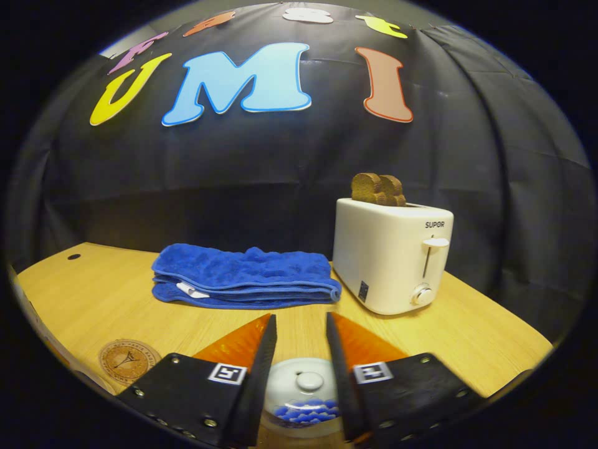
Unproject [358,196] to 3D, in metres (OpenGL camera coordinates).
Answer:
(0.103, 0.056, -0.333)

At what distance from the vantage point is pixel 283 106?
0.350 m

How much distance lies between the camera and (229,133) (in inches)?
14.03

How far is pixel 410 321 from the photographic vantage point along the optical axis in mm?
209

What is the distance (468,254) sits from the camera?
0.386 metres

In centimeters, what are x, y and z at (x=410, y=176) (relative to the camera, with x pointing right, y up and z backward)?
(27.7, 13.8, -42.9)

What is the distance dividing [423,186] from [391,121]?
0.206m

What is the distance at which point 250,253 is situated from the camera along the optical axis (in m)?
0.377

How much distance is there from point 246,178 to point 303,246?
205 mm

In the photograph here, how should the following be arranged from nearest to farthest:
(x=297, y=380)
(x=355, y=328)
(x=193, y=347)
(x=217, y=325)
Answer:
(x=297, y=380) → (x=355, y=328) → (x=193, y=347) → (x=217, y=325)

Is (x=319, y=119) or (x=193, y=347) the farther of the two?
(x=319, y=119)

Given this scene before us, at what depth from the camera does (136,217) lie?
1.249ft

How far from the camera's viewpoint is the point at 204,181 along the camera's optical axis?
14.76 inches

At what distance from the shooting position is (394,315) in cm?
23.1

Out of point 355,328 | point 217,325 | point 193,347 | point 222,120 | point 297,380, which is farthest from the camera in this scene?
point 222,120

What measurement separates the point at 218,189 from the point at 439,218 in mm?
390

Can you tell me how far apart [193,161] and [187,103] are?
0.571 feet

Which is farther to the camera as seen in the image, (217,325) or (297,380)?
(217,325)

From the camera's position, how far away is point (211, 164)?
36.8cm

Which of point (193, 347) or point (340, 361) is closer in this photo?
point (340, 361)

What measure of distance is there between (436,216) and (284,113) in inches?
14.02

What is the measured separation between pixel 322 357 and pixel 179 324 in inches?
7.10

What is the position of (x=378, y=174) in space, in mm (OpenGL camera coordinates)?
(183, 132, -422)
